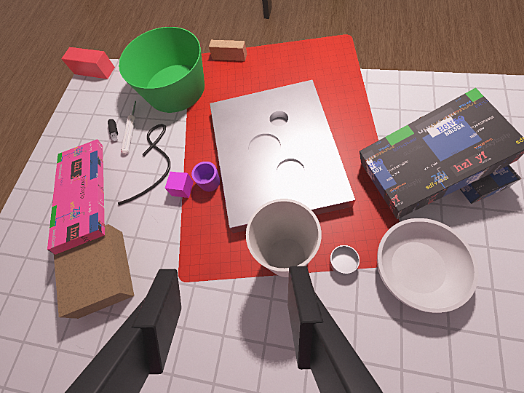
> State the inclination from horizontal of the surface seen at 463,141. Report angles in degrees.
15°
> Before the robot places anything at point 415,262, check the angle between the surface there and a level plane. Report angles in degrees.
0°
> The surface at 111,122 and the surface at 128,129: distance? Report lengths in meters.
0.036 metres
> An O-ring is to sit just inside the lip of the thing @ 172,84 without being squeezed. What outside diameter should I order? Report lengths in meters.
0.131 metres
